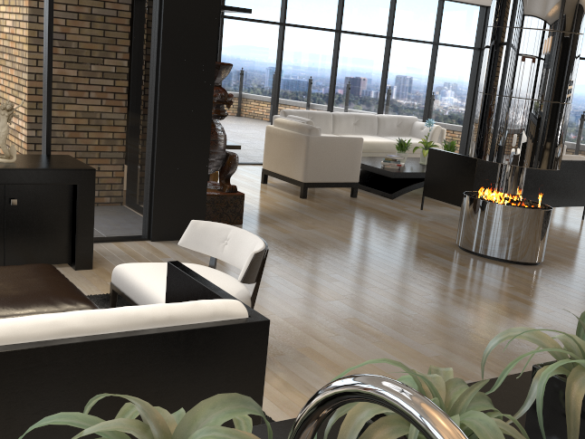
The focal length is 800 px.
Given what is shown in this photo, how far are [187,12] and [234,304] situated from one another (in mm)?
4205

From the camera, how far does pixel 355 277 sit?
6.32m

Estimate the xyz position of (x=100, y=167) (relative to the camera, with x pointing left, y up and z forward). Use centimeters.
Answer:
(155, 42, 656)

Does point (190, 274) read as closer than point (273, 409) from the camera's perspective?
Yes

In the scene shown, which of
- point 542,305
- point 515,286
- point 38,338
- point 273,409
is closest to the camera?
point 38,338

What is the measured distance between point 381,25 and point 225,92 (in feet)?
19.1

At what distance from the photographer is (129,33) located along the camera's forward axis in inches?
254

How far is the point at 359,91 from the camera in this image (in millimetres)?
12628

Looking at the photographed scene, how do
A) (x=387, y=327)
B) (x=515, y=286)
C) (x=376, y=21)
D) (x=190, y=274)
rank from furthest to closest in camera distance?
(x=376, y=21)
(x=515, y=286)
(x=387, y=327)
(x=190, y=274)

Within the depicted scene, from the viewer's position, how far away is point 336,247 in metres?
7.25

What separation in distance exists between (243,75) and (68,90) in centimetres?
542

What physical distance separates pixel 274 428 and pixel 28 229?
4.67m

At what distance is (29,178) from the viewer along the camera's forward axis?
18.0 feet

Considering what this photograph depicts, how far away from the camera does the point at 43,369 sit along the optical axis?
246 centimetres

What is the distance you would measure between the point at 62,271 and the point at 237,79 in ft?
20.5

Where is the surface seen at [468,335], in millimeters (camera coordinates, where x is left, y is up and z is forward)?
(-1159, -762, 5189)

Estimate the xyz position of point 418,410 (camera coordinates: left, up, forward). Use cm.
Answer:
(-8, -12, 50)

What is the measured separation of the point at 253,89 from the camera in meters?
11.6

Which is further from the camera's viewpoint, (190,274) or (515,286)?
(515,286)

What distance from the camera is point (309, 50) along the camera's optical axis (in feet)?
39.3

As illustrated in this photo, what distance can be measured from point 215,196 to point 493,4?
308 centimetres

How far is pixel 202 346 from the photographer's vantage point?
2.74m

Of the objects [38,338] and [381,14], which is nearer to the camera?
[38,338]
